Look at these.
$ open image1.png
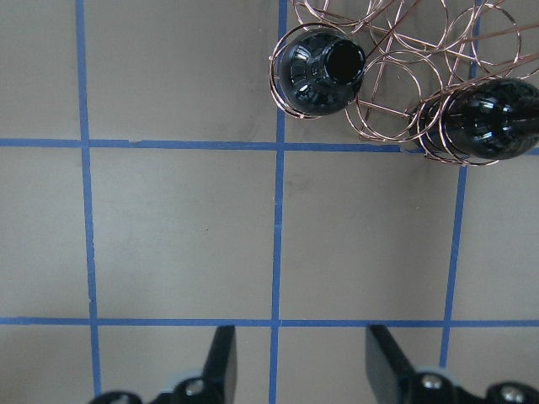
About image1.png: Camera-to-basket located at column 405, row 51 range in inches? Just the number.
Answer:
18.6
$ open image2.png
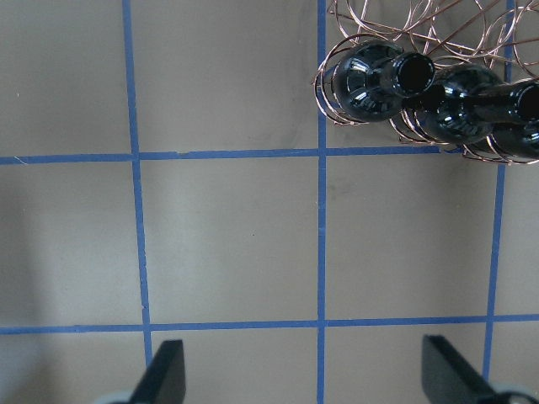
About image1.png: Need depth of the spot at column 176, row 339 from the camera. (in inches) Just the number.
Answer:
21.1
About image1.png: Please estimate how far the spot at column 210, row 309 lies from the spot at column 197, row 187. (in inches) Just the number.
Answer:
6.5
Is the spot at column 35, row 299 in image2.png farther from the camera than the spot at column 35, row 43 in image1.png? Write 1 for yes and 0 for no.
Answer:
1
